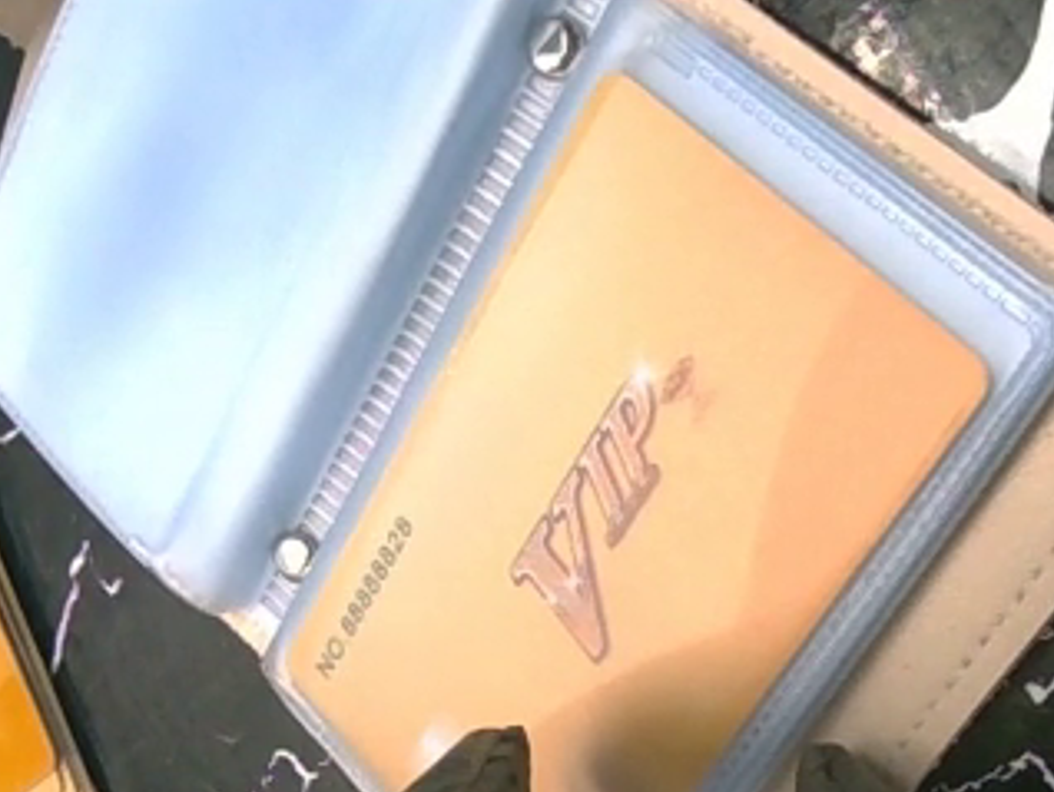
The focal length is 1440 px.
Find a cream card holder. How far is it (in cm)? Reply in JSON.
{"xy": [541, 352], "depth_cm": 15.6}
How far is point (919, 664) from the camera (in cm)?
14.4
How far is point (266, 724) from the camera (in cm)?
19.9
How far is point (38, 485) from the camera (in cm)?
21.8
